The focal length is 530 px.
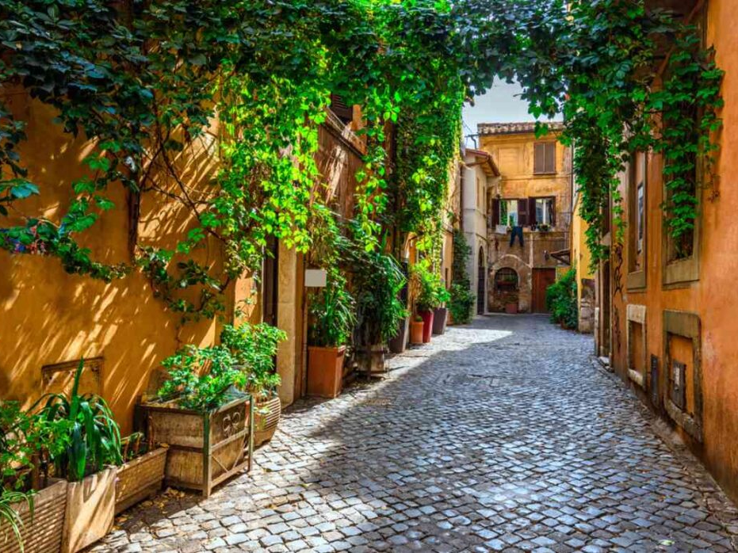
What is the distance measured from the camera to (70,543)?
283cm

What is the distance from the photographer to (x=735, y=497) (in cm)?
354

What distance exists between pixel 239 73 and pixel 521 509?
3.70m

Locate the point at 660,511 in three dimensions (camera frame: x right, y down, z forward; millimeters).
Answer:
(1954, 1574, 3523)

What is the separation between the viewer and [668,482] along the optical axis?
13.3ft

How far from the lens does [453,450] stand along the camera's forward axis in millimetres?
4824

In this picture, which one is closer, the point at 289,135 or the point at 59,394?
the point at 59,394

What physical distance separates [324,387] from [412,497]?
11.4 ft

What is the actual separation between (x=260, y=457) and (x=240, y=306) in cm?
154

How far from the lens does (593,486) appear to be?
157 inches

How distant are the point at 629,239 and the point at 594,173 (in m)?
2.08

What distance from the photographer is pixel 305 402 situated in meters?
6.81

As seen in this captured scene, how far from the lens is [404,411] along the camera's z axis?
628cm

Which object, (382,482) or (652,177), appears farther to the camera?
(652,177)

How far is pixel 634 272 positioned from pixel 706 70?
153 inches

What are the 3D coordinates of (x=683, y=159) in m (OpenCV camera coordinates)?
(2.65, -0.99, 4.43)

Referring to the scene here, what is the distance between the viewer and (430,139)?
494 centimetres

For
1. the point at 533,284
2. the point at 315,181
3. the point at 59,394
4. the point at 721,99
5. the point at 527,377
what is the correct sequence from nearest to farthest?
the point at 59,394 → the point at 721,99 → the point at 315,181 → the point at 527,377 → the point at 533,284

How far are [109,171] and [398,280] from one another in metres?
5.73

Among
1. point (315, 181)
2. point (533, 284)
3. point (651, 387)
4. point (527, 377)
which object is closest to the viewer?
point (651, 387)

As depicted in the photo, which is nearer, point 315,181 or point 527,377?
point 315,181

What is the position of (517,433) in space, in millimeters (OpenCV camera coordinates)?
(1510, 1602, 5398)

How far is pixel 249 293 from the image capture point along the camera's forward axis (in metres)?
5.65
